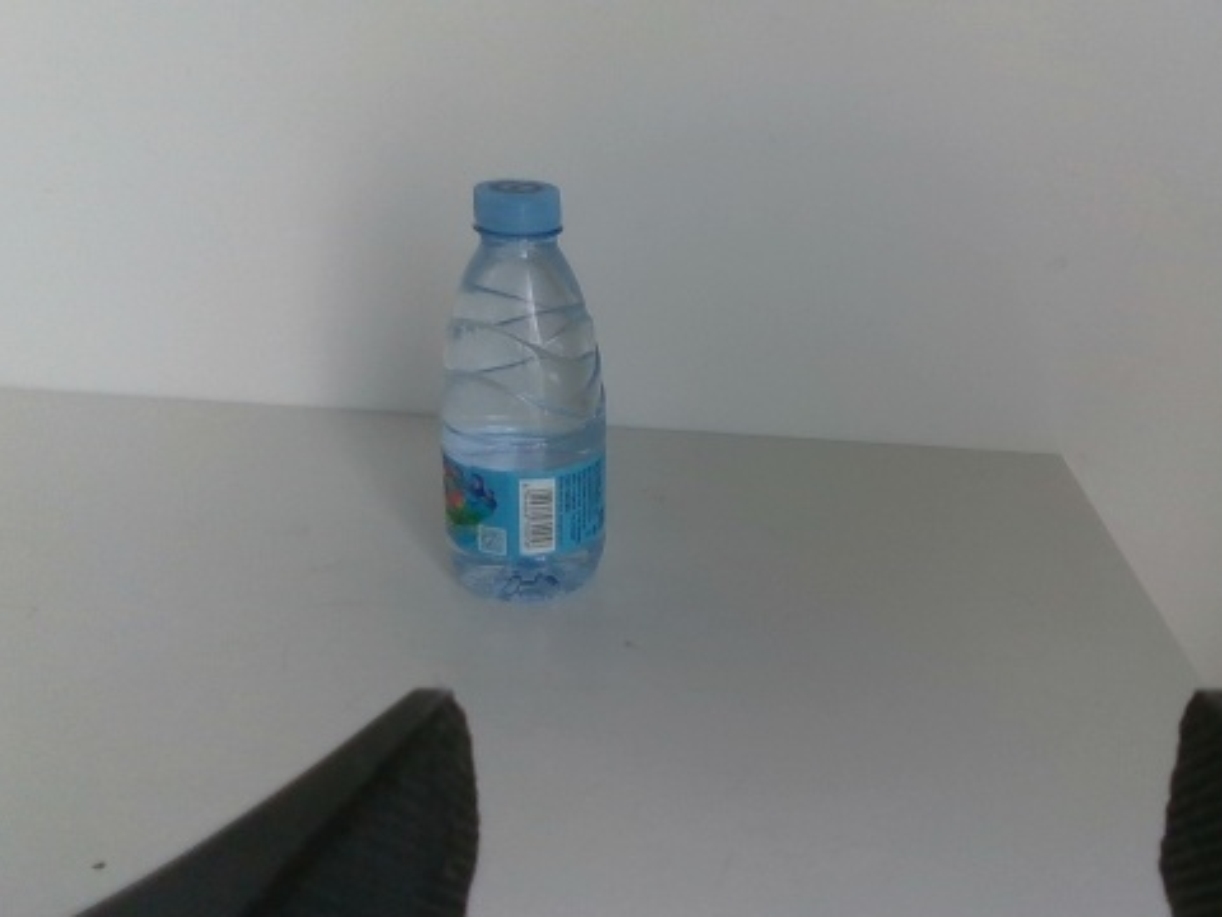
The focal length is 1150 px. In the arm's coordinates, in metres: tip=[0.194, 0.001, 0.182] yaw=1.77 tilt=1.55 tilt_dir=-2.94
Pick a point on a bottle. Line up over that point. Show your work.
Bottle: at (523, 396)
Going straight down, the gripper lands: below the picture
Gap right in the picture ≈ -0.100 m
Gap up in the picture ≈ 0.339 m
Picture right, in the arm's axes = (cos(yaw), sin(yaw)) = (cos(1.77), sin(1.77)) = (-0.198, 0.980)
Picture up, in the arm's axes = (-sin(yaw), cos(yaw)) = (-0.980, -0.198)
Move = gap right * picture right + gap up * picture up = -0.100 * (-0.198, 0.980) + 0.339 * (-0.980, -0.198) = (-0.312, -0.165) m
Target = tip + move = (0.194, 0.001) + (-0.312, -0.165) = (-0.118, -0.164) m
Distance to move = sqrt((-0.312)^2 + (-0.165)^2) = 0.353 m
Lined up already (within 0.02 m)? 0.353 >= 0.02, so no
